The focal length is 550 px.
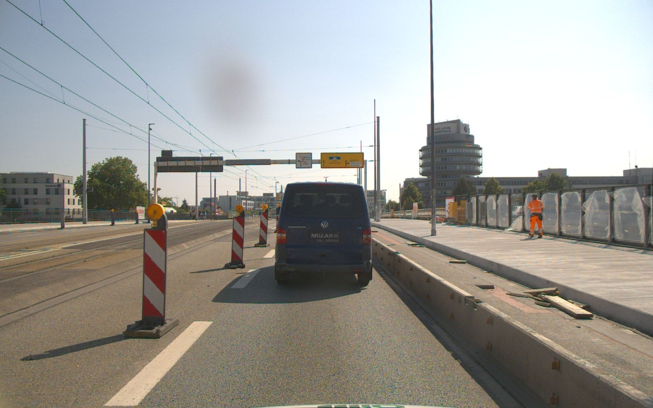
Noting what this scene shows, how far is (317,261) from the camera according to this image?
32.1ft

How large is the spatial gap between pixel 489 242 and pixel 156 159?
2505 inches

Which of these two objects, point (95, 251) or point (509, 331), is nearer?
point (509, 331)

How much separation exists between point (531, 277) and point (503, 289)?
1.18 meters

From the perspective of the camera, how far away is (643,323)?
755 cm

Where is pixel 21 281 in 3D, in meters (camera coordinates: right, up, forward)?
(-5.39, -1.33, 9.54)

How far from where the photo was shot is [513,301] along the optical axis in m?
9.55

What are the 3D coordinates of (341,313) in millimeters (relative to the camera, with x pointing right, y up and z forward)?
(135, -1538, 7831)

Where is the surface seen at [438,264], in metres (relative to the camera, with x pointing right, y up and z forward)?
(2.84, -1.62, 14.62)

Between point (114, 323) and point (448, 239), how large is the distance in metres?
16.9

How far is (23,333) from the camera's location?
254 inches

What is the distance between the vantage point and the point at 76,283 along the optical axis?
9.86 meters

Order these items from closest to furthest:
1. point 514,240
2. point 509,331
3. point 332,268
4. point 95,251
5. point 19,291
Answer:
point 509,331 < point 19,291 < point 332,268 < point 95,251 < point 514,240

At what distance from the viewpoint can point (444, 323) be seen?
23.7 ft

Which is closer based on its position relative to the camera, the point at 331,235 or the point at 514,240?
the point at 331,235

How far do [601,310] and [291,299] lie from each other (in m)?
4.93

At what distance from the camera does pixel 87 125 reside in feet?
176

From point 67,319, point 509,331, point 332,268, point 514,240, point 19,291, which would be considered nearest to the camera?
point 509,331

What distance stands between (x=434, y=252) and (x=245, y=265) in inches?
338

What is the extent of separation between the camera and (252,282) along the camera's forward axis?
10.9 metres

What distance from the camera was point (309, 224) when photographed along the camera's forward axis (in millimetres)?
9817

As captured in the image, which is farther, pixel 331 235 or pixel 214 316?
pixel 331 235

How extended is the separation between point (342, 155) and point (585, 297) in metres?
65.4
